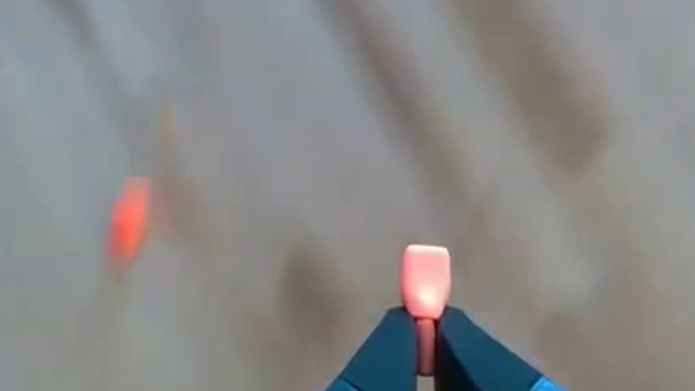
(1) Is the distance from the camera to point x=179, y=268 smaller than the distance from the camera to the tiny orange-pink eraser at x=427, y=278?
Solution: no
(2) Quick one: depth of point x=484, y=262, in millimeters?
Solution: It's about 218 mm away.
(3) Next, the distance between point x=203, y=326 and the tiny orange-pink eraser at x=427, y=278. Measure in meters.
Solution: The distance is about 0.132 m.
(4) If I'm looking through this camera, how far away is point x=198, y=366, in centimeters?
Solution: Its depth is about 20.7 cm.
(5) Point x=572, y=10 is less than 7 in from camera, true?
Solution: no
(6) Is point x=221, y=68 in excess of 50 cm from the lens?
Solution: no
